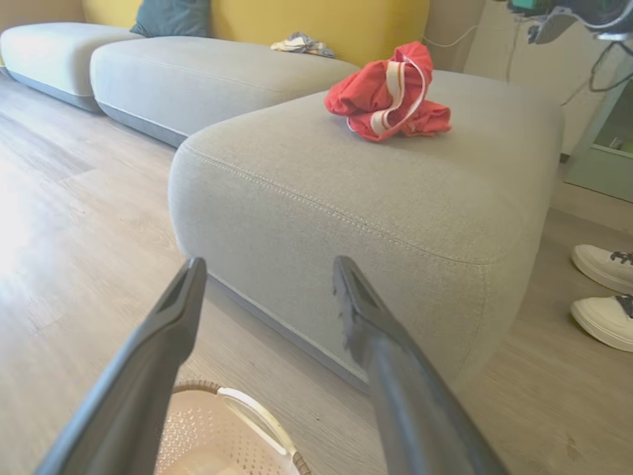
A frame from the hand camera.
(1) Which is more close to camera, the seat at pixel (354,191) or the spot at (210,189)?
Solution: That would be the seat at pixel (354,191).
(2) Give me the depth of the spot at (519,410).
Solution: Roughly 601 mm.
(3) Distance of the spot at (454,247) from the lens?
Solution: The depth is 367 mm.
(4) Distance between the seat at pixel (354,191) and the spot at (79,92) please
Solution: About 1682 mm, straight-line.
